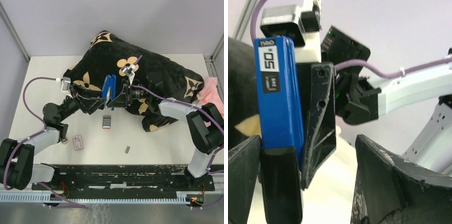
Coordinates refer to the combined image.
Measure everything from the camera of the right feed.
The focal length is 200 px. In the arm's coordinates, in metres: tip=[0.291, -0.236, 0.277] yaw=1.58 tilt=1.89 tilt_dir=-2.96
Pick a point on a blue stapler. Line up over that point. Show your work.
Blue stapler: pixel (278, 93)
Spot straight below the gripper: (300, 150)
Gap right in the image ≈ -0.033 m
Gap up in the image ≈ 0.012 m
Image right, in the arm's axes = (cos(yaw), sin(yaw)) = (cos(1.58), sin(1.58)) = (-0.009, 1.000)
Image up, in the arm's axes = (-sin(yaw), cos(yaw)) = (-1.000, -0.009)
Move = gap right × image right + gap up × image up = -0.033 × (-0.009, 1.000) + 0.012 × (-1.000, -0.009) = (-0.012, -0.033) m
New position = tip + move = (0.291, -0.236) + (-0.012, -0.033) = (0.279, -0.269) m
Length of the move = √((-0.012)² + (-0.033)²) = 0.035 m
Already lined up (within 0.02 m)? 0.035 ≥ 0.02, so no
